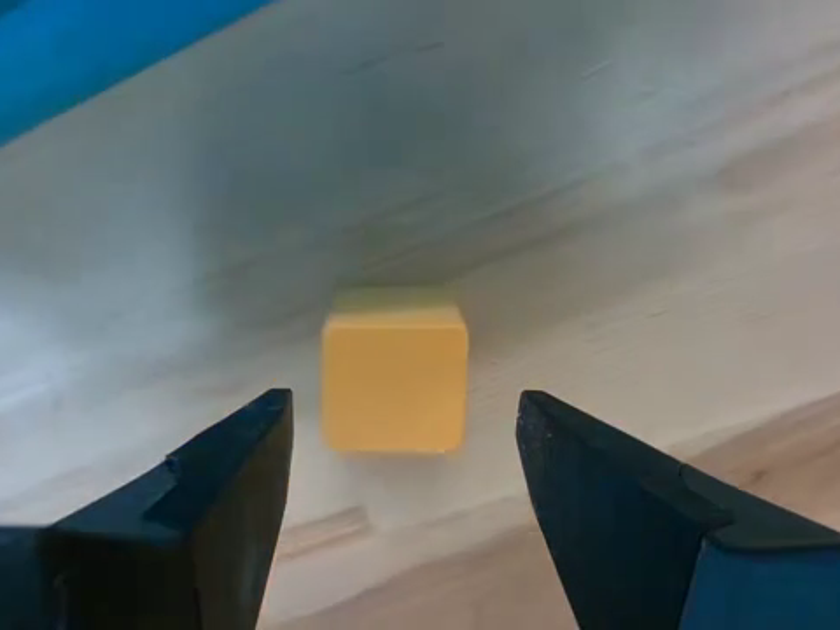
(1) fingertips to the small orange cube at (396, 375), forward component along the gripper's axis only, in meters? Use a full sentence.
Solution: For the fingertips to be even with the small orange cube at (396, 375), the arm must advance 0.010 meters.
